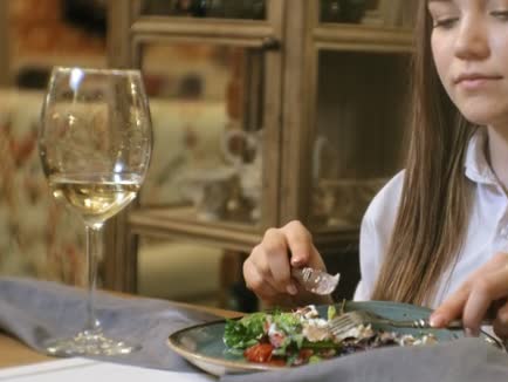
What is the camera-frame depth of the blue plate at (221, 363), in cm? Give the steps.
Edge pixels: (172, 350), (428, 316)
Physical size across the view ≈ 18.2 cm
Size in the image = √((428 - 172)² + (350 - 316)²) = 258 px
Focal length ≈ 1850 px
Distance from the camera = focal length × physical size / size in the image = 1850 × 18.2 / 258 = 130.5 cm
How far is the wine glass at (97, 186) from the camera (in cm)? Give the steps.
Edge pixels: (95, 68), (95, 355)
Physical size across the view ≈ 21.6 cm
Size in the image = 355 - 68 = 287 px
Distance from the camera = focal length × physical size / size in the image = 1850 × 21.6 / 287 = 139.2 cm
